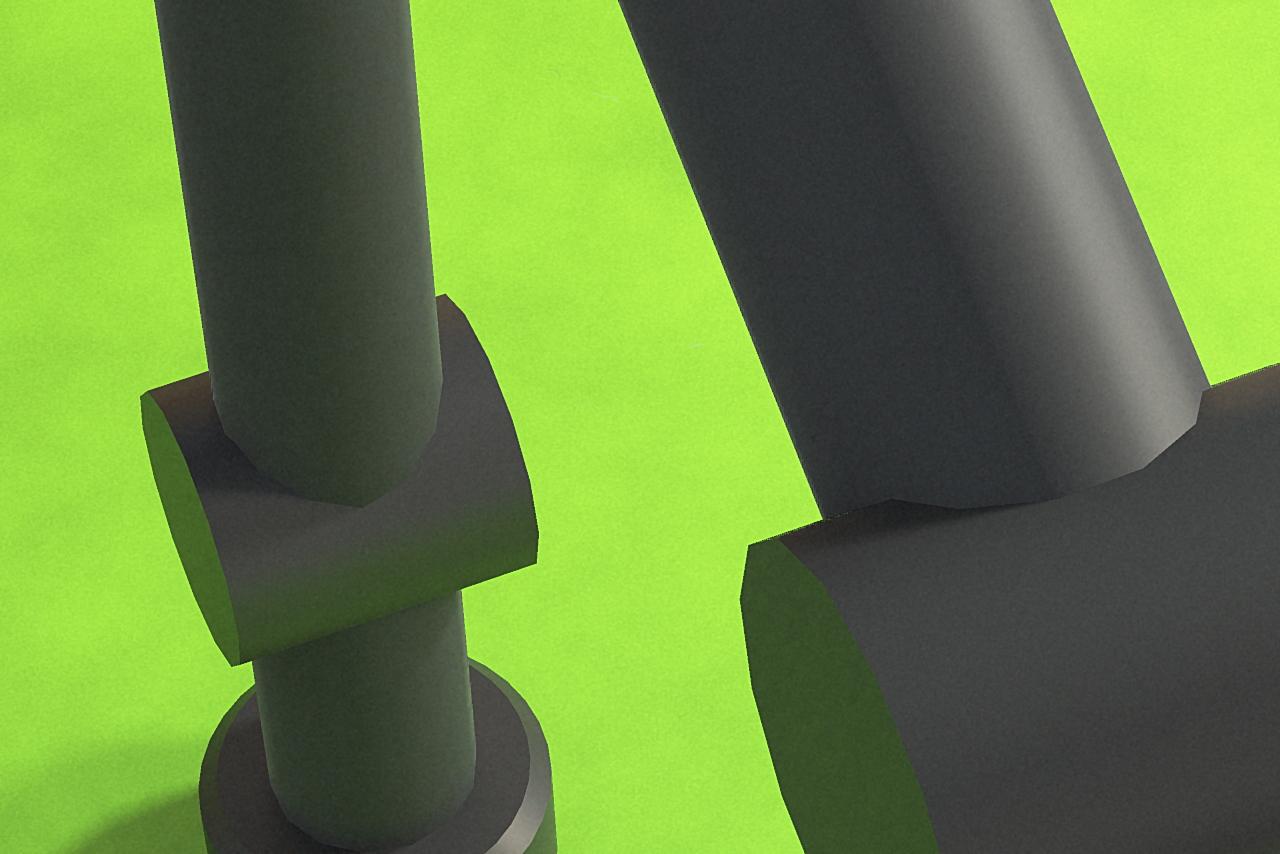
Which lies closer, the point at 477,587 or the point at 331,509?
the point at 331,509

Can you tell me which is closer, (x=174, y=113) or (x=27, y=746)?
(x=174, y=113)

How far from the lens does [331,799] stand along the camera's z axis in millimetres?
899

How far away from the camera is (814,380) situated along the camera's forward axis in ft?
1.50

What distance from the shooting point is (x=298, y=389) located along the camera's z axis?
2.638ft

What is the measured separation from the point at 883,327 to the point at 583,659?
1.754 ft

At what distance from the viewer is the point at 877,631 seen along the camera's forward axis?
1.431ft

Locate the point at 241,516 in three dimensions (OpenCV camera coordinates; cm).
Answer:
(-7.0, 1.6, 82.4)

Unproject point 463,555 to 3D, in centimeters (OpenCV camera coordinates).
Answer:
(-3.2, 2.3, 84.2)

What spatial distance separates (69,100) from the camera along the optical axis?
1093 millimetres

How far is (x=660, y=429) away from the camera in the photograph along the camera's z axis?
102.3 centimetres

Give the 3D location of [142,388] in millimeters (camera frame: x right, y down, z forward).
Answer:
(-110, -8, 1035)

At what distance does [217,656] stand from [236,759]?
6.4 centimetres

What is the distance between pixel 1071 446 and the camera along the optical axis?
1.469 ft

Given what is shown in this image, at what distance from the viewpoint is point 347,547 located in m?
0.83

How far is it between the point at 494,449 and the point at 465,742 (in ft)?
0.30

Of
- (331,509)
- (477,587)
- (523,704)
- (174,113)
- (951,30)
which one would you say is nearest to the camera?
(951,30)

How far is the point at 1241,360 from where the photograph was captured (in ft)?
3.38

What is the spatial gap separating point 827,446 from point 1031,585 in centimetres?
3.0

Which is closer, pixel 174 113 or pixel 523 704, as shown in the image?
pixel 174 113

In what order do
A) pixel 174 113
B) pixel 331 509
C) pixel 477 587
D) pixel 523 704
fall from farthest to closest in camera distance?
1. pixel 477 587
2. pixel 523 704
3. pixel 331 509
4. pixel 174 113

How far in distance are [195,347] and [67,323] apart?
0.03 m
